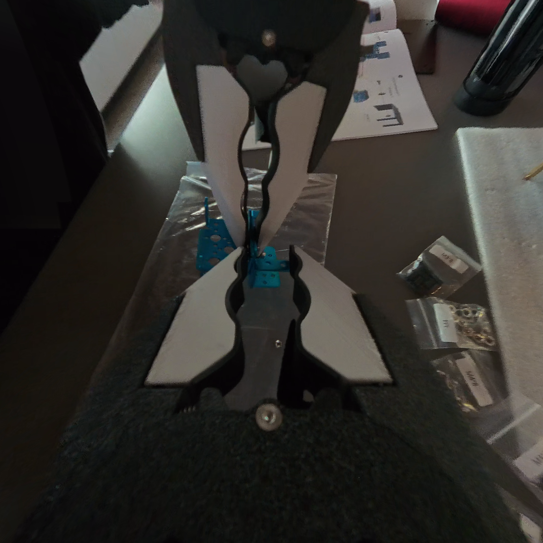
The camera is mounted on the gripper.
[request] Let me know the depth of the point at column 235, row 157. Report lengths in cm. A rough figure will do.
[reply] 12 cm
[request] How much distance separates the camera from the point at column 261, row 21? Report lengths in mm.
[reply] 98 mm
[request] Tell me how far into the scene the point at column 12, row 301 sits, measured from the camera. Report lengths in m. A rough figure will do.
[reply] 0.23 m
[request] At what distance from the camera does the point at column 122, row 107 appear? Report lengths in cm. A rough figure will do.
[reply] 167 cm
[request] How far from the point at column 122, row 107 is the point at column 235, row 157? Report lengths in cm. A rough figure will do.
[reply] 221 cm
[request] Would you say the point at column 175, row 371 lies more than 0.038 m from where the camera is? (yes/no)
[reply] Yes
